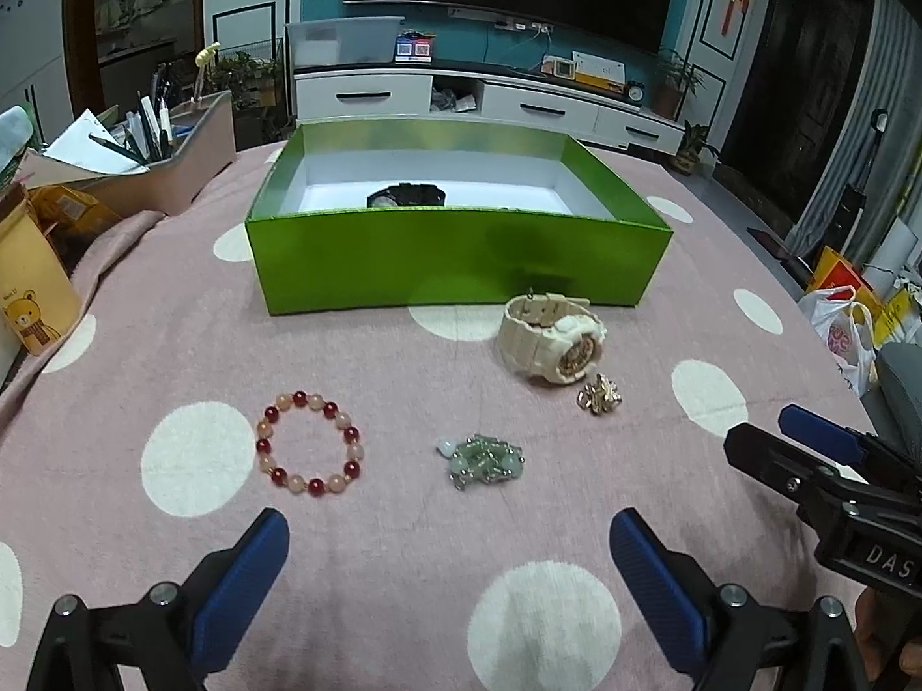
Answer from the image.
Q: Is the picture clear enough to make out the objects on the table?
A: Yes, reasonably clear
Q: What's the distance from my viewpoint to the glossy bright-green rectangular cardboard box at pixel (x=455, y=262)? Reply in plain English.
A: It's 23.3 cm away.
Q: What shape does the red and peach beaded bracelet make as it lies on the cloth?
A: It forms a rounded ring.
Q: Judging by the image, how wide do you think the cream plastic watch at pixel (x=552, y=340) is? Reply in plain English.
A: Around 6.1 cm, I'd say.
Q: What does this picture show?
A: A gripper's jaws are over a table with a pink, white-spotted cloth, where a few pieces of jewellery and a pale watch lie in front of an open green box, with a living room behind.
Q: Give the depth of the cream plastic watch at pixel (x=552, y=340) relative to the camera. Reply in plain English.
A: Depth: 20.5 cm.
